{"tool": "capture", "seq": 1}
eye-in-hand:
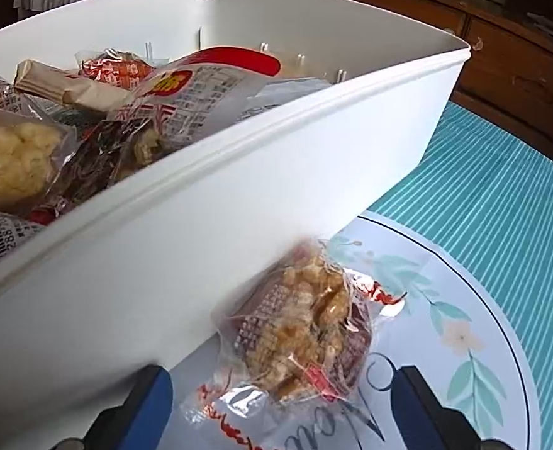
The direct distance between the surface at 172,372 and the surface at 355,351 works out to 6.6 cm.
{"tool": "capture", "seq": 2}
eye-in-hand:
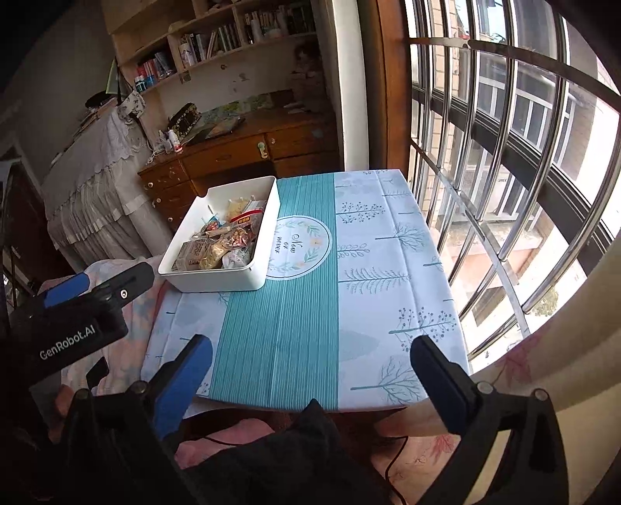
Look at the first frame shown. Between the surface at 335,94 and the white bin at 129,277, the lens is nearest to the white bin at 129,277.
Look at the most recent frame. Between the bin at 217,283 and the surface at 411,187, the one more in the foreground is the bin at 217,283.
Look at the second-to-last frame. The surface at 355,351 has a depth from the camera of 12.0 cm.
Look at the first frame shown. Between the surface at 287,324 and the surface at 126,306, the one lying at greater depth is the surface at 287,324.
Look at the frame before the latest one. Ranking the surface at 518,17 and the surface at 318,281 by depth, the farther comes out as the surface at 518,17.
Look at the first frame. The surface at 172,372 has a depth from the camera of 12.9 cm.
